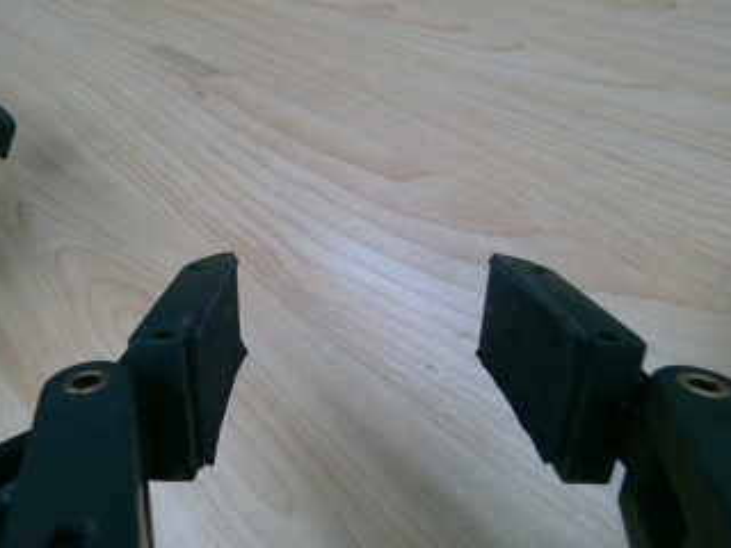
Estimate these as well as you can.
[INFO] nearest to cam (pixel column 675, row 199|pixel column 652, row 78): pixel column 675, row 199
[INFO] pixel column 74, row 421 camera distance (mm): 58
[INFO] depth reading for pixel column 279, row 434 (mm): 154
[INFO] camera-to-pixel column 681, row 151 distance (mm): 204
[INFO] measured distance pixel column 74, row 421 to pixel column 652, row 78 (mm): 258
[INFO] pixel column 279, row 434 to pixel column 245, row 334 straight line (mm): 39
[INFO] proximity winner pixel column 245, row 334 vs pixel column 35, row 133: pixel column 245, row 334
